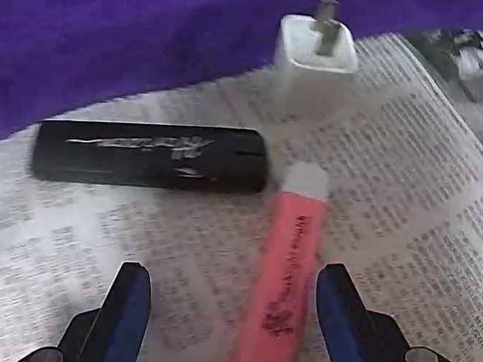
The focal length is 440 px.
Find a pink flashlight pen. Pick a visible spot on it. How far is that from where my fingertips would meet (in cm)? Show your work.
Where the fingertips would meet: pixel (232, 277), depth ~ 13.1 cm
Pink flashlight pen: pixel (270, 333), depth ~ 11.4 cm
Ahead = object depth - fingertip depth = 11.4 - 13.1 = -1.7 cm
Right of the fingertips ~ 1.0 cm
Down from the fingertips ~ 1.2 cm
Straight-line distance = sqrt(ahead**2 + right**2 + down**2) = sqrt((-1.7)**2 + 1.0**2 + 1.2**2) = 2.3 cm
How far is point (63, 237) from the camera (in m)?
0.133
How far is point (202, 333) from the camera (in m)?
0.123
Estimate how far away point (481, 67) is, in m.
0.203
